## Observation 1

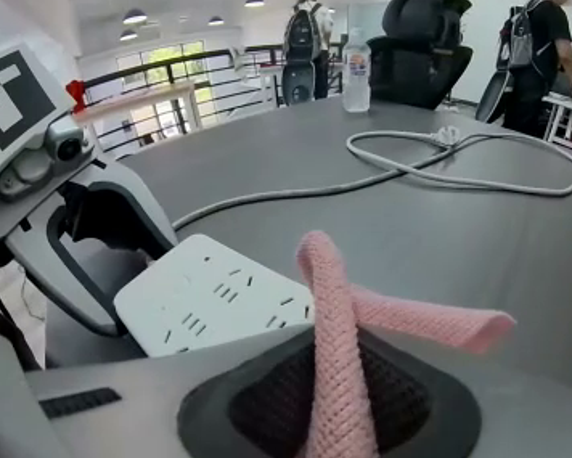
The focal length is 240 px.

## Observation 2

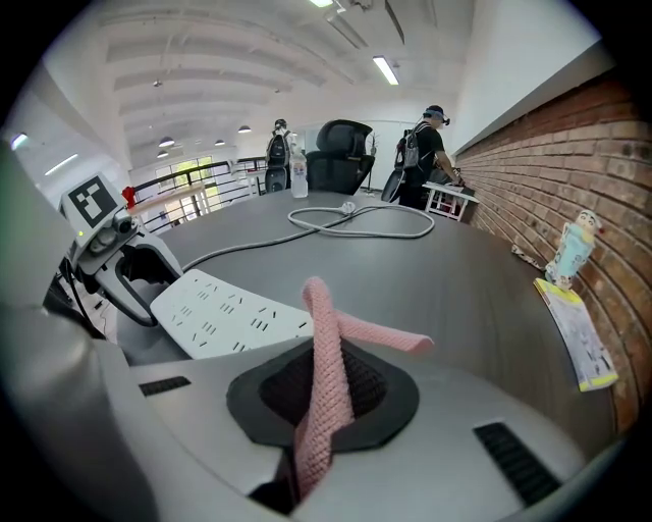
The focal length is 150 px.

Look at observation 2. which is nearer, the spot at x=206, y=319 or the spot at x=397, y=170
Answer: the spot at x=206, y=319
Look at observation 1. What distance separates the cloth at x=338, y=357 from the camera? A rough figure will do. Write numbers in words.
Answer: eighty-two millimetres
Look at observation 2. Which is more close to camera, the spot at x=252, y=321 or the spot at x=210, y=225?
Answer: the spot at x=252, y=321
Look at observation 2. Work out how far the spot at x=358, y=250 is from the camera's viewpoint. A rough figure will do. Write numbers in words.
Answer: two hundred eighty millimetres
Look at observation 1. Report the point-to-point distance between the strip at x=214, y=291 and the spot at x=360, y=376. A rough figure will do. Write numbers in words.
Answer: one hundred millimetres
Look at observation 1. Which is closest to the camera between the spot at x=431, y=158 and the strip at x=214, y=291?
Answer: the strip at x=214, y=291
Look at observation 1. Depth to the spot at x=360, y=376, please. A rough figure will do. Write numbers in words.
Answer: seventy-eight millimetres
